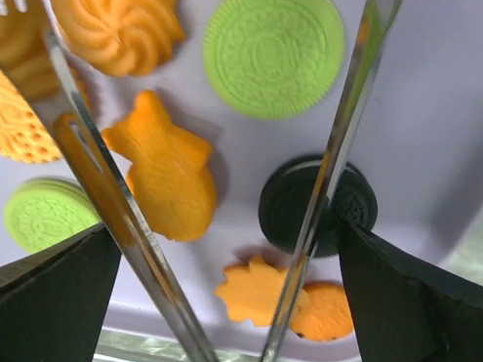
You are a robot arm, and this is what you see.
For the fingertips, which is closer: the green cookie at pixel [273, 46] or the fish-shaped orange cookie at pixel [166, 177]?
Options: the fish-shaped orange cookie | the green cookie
the fish-shaped orange cookie
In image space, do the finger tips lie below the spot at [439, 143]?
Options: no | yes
yes
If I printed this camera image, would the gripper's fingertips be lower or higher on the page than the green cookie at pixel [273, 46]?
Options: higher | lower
lower
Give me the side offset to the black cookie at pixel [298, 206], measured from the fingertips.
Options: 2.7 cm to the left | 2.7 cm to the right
2.7 cm to the right
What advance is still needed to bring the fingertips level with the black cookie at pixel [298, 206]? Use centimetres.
0.5 cm
